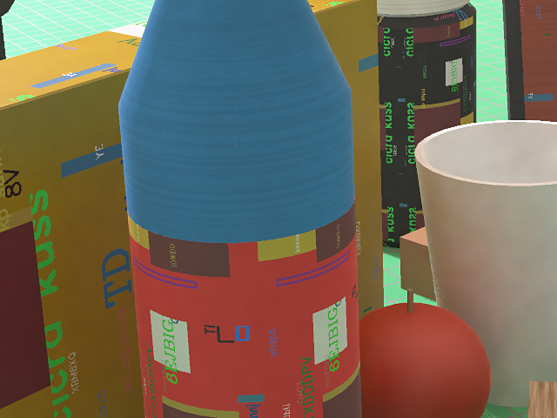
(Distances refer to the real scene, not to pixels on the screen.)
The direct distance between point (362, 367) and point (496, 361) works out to 8.0 cm.
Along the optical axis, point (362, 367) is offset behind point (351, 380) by 10.4 cm.
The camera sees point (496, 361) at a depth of 66.6 cm.
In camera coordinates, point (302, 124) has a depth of 46.4 cm.
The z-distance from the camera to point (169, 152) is 46.6 cm.
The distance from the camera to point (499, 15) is 135.3 cm.
